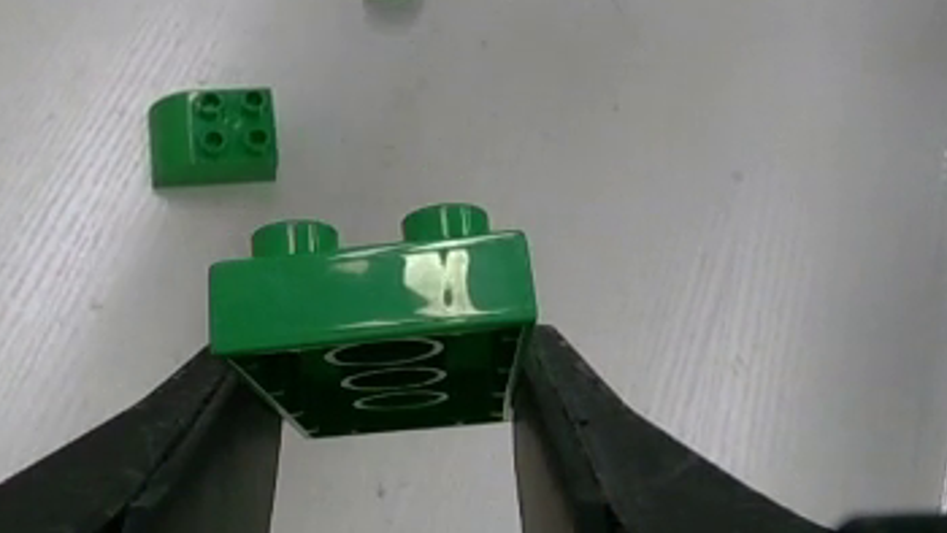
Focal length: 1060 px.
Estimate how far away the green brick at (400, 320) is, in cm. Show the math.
Actual size ≈ 3.2 cm
Endpoints: (208, 340), (537, 307)
Size in pixels = √((537 − 208)² + (340 − 307)²) = 331 px
Depth = focal length × actual size ÷ size in pixels = 1060 × 3.2 ÷ 331 = 10.2 cm
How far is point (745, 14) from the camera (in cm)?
49.7
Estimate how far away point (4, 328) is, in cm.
37.6
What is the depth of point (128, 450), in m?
0.097
